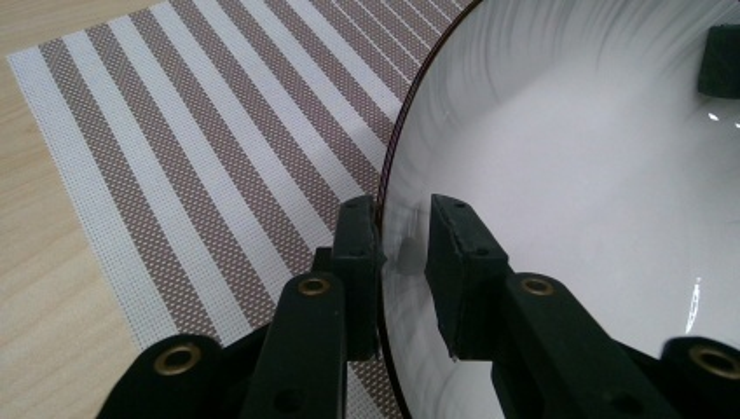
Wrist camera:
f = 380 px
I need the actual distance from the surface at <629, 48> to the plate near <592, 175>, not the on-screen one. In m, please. 0.047 m
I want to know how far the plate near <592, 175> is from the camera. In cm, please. 15.2 cm
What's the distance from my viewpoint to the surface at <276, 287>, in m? 0.150 m
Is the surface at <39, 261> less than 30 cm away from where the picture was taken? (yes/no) yes
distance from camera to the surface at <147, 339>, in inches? 5.4 in
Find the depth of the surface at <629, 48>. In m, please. 0.134 m
